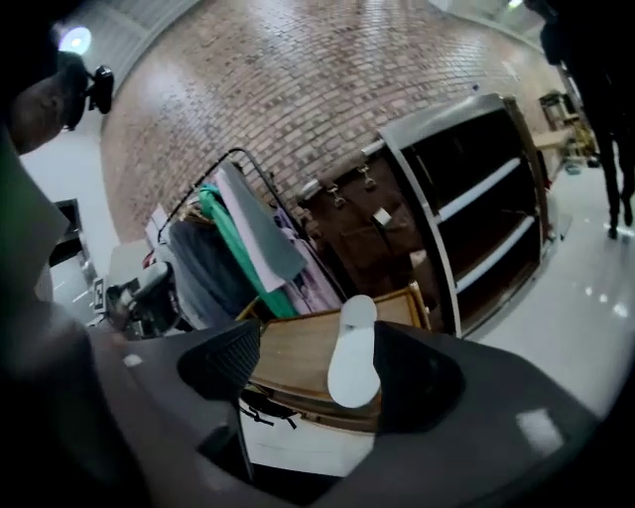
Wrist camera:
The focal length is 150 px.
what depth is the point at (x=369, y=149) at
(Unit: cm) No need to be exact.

Somewhere near 36 centimeters.

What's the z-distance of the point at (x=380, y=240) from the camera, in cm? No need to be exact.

I'd say 41 centimeters.

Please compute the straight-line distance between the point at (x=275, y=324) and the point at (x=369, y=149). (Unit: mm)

Straight line: 760 millimeters.

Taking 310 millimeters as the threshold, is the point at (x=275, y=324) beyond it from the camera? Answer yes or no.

yes

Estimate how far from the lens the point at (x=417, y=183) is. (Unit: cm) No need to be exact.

36 centimeters from the camera.

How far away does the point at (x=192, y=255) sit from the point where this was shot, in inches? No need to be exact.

Estimated at 24 inches.

